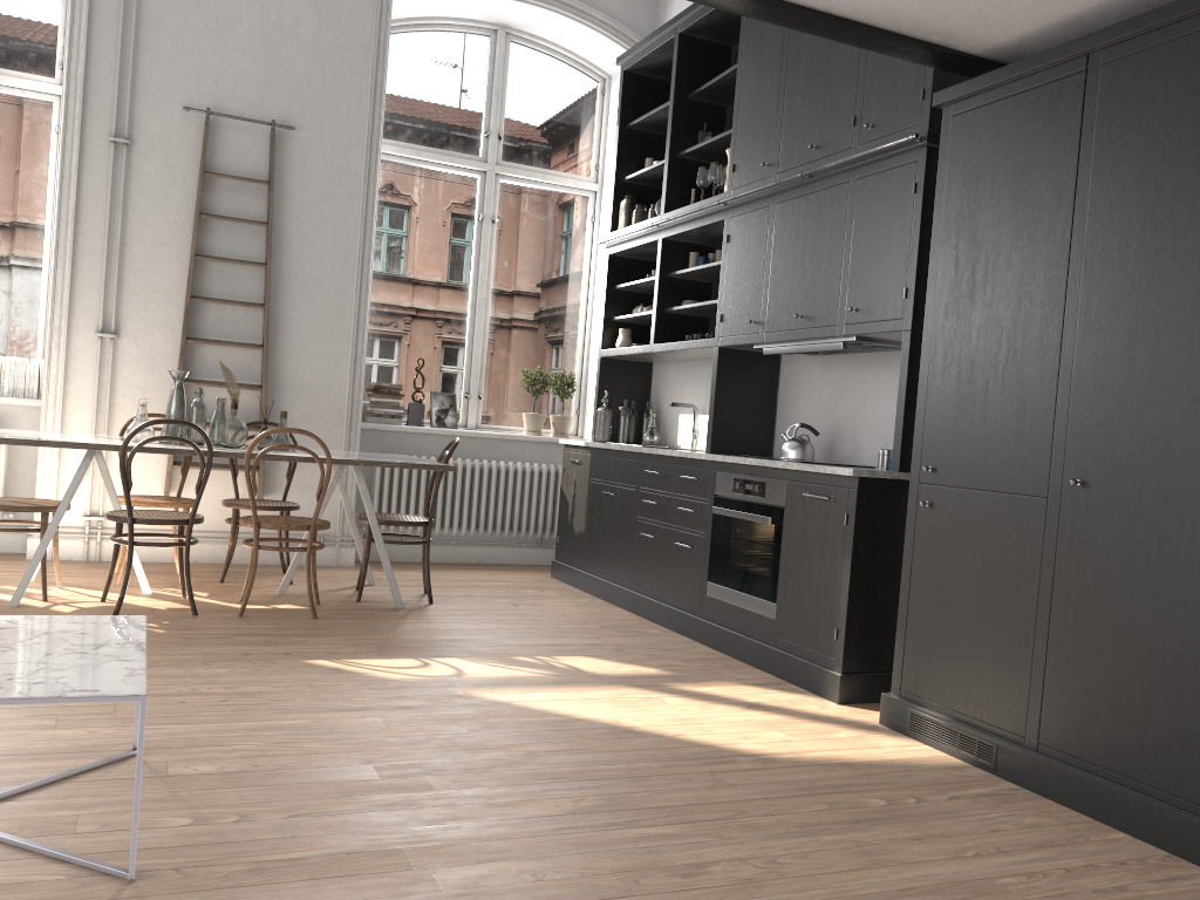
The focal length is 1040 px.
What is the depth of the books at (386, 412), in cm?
724.7
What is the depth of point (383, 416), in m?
7.237
